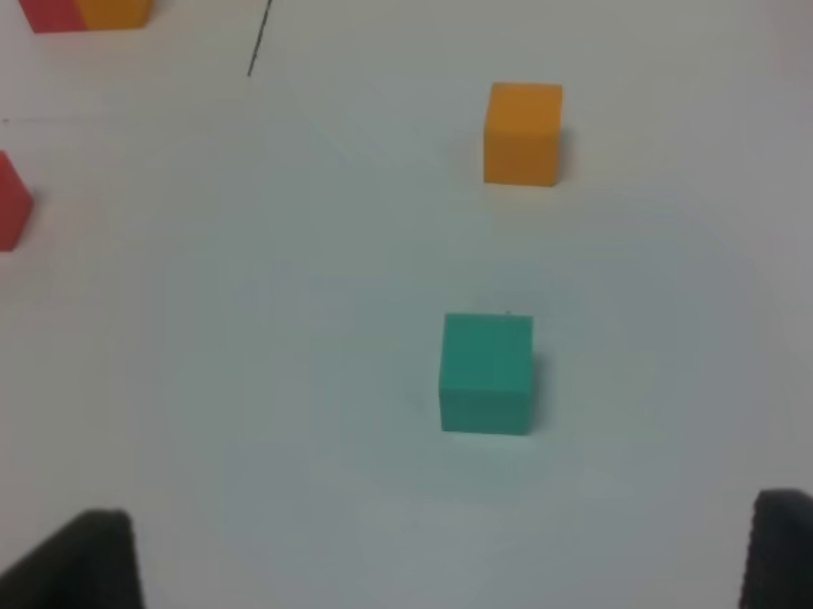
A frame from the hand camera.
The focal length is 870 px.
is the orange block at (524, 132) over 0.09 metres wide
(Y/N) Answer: N
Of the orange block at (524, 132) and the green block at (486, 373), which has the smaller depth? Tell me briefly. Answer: Going with the green block.
